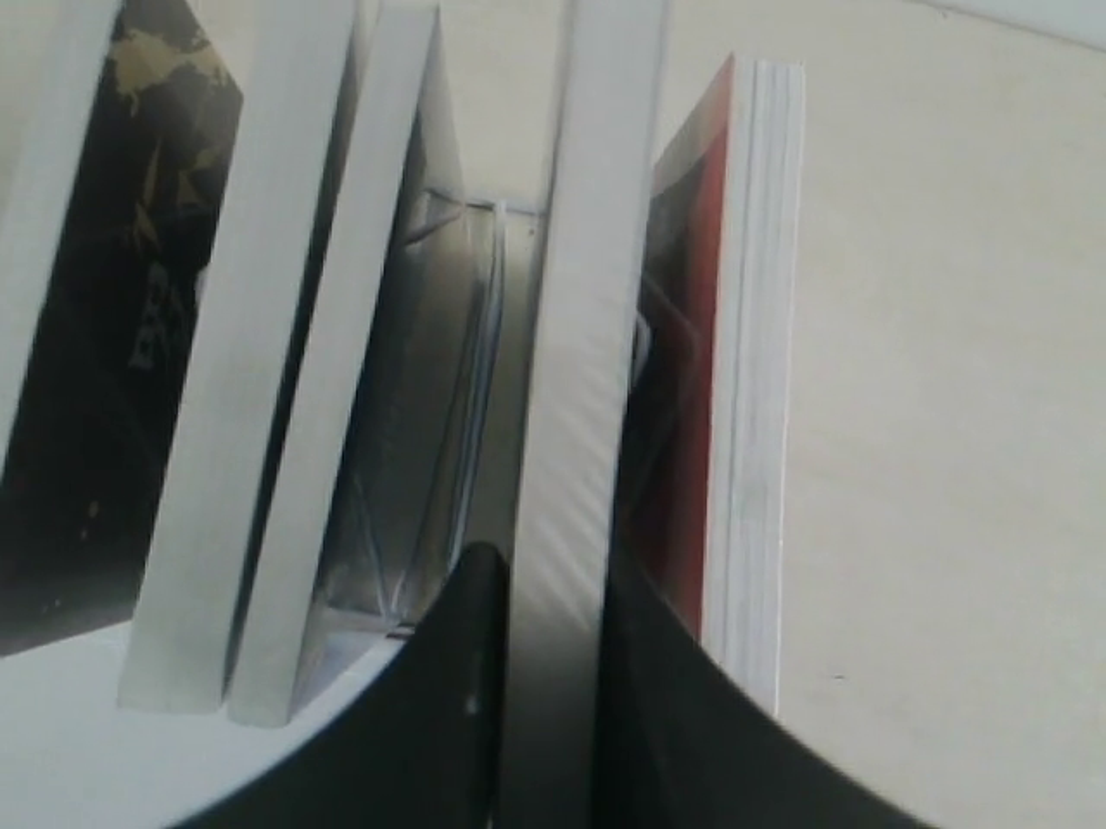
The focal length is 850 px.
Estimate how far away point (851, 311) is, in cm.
40.4
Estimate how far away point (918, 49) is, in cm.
42.9
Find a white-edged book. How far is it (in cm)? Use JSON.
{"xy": [586, 311], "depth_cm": 10.3}
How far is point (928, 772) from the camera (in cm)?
37.4
